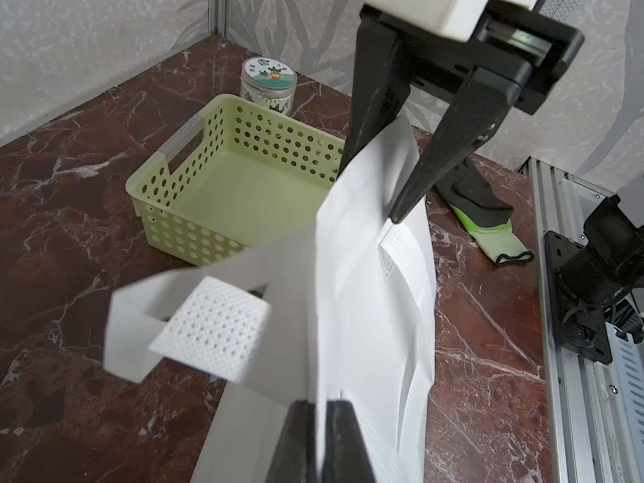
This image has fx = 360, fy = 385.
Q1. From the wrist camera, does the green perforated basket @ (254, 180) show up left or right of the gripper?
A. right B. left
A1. B

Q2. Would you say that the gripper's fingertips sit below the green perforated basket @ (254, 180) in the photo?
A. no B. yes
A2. B

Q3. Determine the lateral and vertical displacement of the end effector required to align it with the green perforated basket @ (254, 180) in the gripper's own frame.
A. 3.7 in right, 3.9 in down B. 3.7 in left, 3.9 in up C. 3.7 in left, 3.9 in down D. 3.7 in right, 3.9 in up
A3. C

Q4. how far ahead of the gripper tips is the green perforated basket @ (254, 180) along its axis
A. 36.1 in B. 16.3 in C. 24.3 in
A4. B

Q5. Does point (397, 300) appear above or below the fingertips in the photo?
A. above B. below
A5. A

